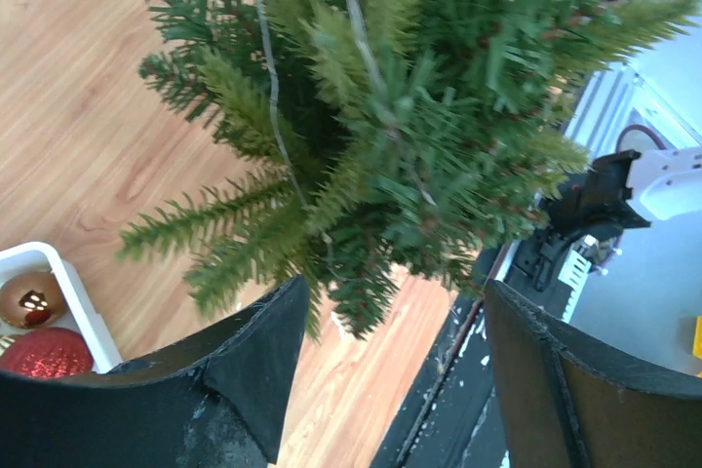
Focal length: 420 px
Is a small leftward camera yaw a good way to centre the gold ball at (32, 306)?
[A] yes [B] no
A
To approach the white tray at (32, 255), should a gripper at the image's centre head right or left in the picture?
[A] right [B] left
B
